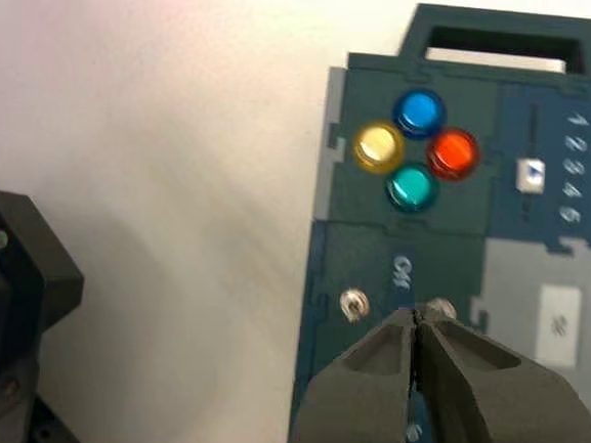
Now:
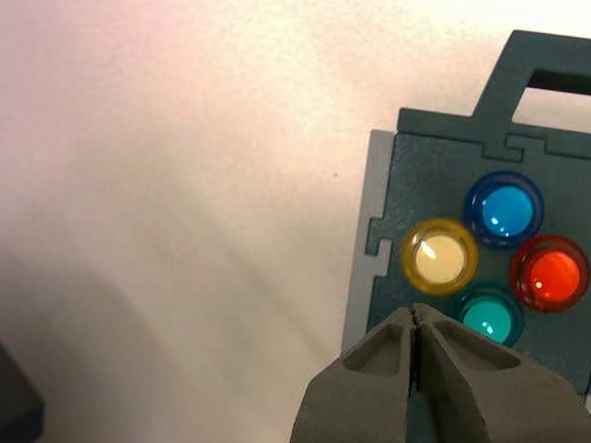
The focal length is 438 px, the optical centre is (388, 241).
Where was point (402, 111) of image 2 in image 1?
[349, 54]
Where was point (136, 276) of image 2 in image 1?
[150, 218]
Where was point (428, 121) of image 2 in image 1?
[368, 59]
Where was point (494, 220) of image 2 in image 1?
[413, 120]
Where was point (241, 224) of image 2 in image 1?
[236, 172]
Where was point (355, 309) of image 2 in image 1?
[323, 186]
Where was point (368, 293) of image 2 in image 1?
[330, 175]
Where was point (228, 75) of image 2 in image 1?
[228, 64]
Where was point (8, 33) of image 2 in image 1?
[62, 40]
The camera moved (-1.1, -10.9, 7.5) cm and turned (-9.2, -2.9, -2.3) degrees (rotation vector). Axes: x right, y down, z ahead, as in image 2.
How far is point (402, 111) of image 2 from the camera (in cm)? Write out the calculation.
Same point in image 1: (349, 54)
Lens distortion: small
With the camera's turn undone = (349, 54) rotated by (9.2, 2.9, 2.3) degrees = (379, -37)
Shift in y = -37 - 111 = -148 px
Pixels from centre = -37 - 241 = -278 px
Depth = (focal length * move down - pixels from centre * move ahead) / shift = (438 * (-10.9) - (-278) * 7.5) / (-148) = (-4774.2 - (-2085)) / (-148) = -2689.2 / (-148) = 18.2 cm
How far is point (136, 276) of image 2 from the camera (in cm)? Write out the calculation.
Same point in image 1: (150, 218)
Lens distortion: small
With the camera's turn undone = (150, 218) rotated by (9.2, 2.9, 2.3) degrees = (175, 139)
Shift in y = 139 - 276 = -137 px
Pixels from centre = 139 - 241 = -102 px
Depth = (focal length * move down - pixels from centre * move ahead) / shift = (438 * (-10.9) - (-102) * 7.5) / (-137) = (-4774.2 - (-765)) / (-137) = -4009.2 / (-137) = 29.3 cm
